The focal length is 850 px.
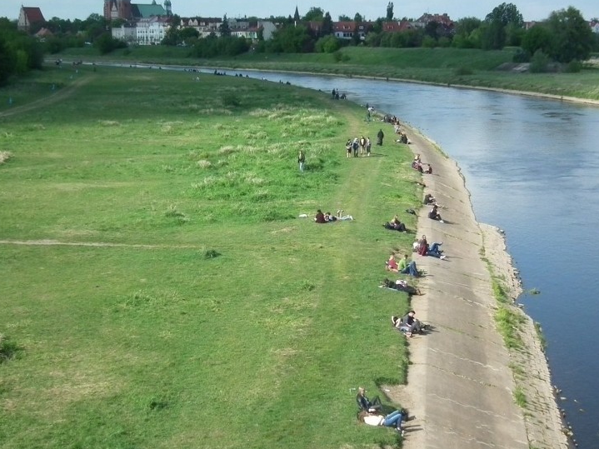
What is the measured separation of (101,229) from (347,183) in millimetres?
15980

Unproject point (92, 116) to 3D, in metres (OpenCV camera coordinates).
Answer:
(-19.39, -10.13, 79.99)

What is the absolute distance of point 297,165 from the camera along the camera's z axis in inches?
2041

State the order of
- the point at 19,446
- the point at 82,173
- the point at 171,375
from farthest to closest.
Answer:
the point at 82,173 → the point at 171,375 → the point at 19,446

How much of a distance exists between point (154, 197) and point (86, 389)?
23388 millimetres

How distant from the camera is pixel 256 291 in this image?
2770cm

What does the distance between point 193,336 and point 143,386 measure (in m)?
3.49

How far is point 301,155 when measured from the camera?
51.5 meters

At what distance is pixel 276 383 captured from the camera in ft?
67.8

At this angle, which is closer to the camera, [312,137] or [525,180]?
[525,180]

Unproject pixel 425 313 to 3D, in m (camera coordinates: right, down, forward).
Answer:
(4.01, 2.84, 27.09)

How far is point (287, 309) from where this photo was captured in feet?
85.9

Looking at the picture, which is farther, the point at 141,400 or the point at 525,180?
the point at 525,180

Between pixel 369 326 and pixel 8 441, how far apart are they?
10976 millimetres

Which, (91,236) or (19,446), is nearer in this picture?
(19,446)

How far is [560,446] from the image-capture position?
66.8ft

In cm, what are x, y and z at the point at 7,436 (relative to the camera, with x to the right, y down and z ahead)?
(-607, 440, 1777)

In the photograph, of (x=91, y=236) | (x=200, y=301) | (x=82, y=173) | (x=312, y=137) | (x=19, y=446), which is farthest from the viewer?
(x=312, y=137)

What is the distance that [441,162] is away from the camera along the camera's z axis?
200 ft

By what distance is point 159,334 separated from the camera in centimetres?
2368

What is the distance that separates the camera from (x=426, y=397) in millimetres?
20975

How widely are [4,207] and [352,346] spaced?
22.6 metres

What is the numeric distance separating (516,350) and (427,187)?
24.1m
